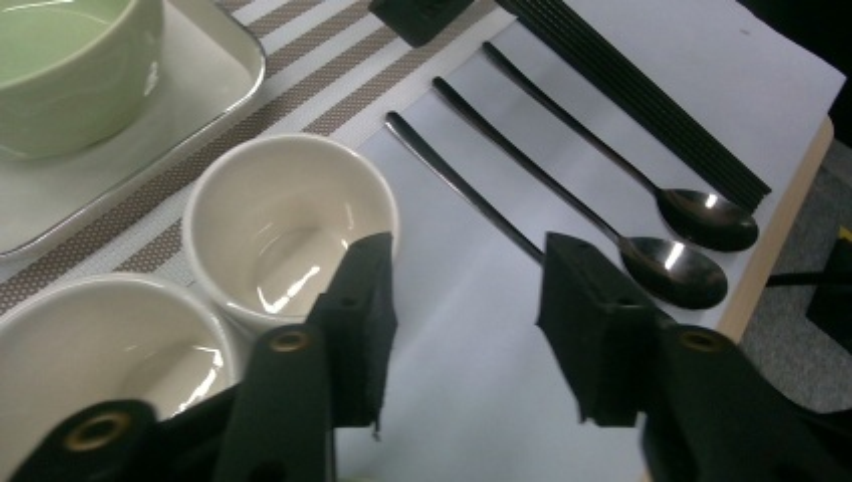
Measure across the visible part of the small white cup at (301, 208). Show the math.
Physical span: about 6.1 cm
Edges: (200, 285), (367, 160)
Span in pixels = sqrt((367 - 200)^2 + (285 - 160)^2) = 209 px
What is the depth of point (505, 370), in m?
0.193
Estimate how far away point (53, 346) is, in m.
0.113
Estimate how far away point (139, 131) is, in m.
0.196
